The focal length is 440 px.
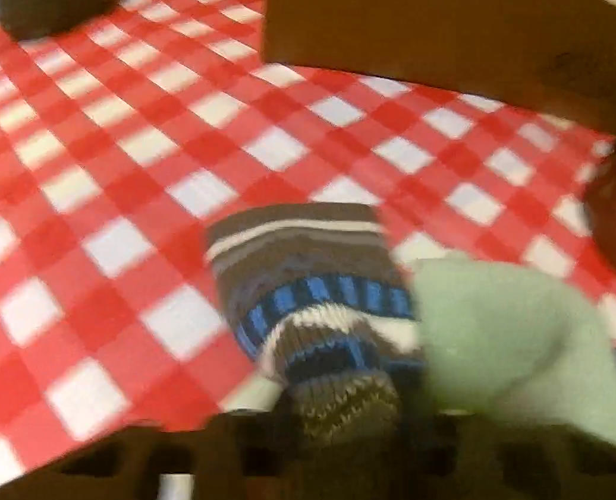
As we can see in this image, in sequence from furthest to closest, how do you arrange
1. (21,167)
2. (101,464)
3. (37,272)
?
1. (21,167)
2. (37,272)
3. (101,464)

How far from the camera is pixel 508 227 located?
237 mm

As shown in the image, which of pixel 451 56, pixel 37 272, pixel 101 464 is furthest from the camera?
pixel 451 56

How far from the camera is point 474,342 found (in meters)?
0.165

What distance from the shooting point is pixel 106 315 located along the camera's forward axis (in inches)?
7.15

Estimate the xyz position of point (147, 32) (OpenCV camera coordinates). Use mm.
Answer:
(-140, -188, 332)

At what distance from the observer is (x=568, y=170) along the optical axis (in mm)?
280

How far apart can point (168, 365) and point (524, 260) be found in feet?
0.616

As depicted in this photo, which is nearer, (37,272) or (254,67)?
(37,272)

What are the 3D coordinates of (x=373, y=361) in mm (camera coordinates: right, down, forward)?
(21, 36, 140)

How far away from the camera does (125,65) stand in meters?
0.300

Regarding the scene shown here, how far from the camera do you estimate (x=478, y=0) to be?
251 millimetres

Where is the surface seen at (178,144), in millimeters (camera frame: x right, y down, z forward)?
(-77, -64, 252)

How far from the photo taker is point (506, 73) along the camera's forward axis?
0.298 meters

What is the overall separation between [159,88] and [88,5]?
159 millimetres

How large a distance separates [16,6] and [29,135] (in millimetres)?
164

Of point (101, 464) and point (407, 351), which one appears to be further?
point (407, 351)

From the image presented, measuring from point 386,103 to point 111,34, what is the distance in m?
0.246

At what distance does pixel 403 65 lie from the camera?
0.305m

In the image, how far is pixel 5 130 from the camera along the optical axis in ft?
0.817

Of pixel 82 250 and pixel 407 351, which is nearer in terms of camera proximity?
pixel 407 351

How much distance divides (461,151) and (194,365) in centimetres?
20.7

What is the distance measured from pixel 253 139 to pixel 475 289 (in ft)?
0.514
